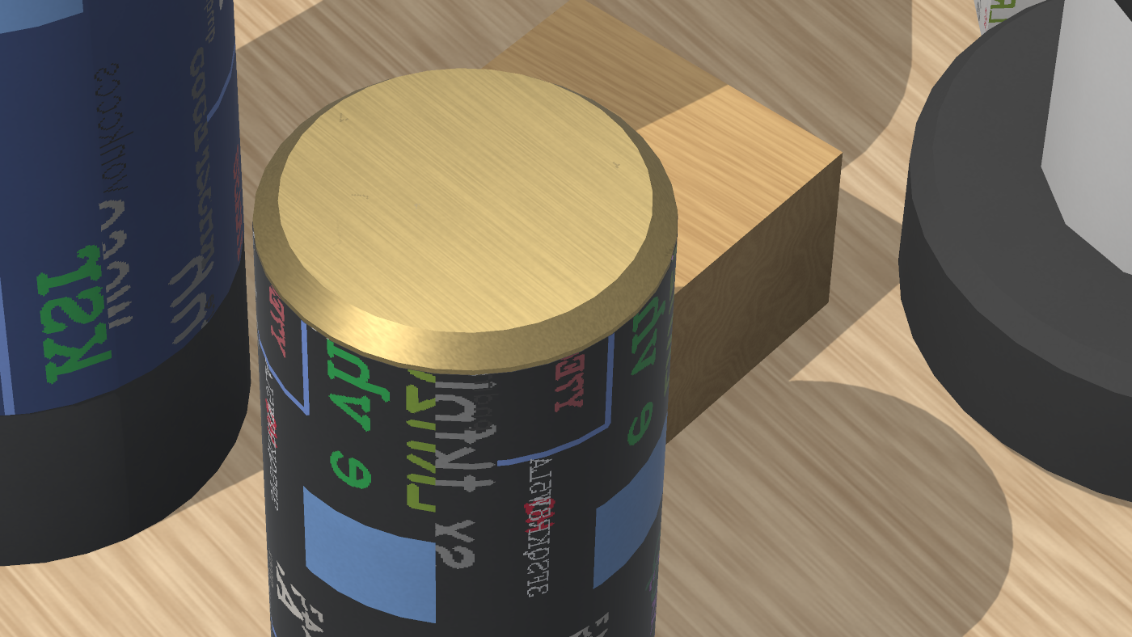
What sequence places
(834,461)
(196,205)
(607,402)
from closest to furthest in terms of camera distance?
(607,402) < (196,205) < (834,461)

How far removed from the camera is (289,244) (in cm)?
65.1

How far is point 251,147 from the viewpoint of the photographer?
2.757 ft

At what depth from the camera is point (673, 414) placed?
30.88 inches

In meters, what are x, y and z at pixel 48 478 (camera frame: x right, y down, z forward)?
(-0.091, 0.028, 0.750)

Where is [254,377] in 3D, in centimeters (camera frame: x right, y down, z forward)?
(-5.8, 1.1, 79.8)

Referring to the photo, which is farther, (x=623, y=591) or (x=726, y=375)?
(x=726, y=375)

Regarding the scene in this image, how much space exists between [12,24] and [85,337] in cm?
7.5

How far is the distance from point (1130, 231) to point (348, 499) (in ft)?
0.565

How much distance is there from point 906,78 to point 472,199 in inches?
8.57

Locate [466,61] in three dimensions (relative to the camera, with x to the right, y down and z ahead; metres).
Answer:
(-0.020, -0.052, 0.859)

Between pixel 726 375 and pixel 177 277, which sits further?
pixel 726 375

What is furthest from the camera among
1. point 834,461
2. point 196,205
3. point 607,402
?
point 834,461

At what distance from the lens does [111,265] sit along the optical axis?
0.720 m

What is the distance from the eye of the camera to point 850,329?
81.0 cm

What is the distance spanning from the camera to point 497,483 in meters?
0.659

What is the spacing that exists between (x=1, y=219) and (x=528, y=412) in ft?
0.350

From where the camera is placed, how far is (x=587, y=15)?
0.810 metres

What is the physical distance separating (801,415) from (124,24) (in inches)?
6.76

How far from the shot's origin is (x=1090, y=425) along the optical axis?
0.767 meters

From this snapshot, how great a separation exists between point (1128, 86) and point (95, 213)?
0.182 meters

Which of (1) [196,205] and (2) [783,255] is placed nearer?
(1) [196,205]

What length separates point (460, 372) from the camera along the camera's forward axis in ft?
2.099
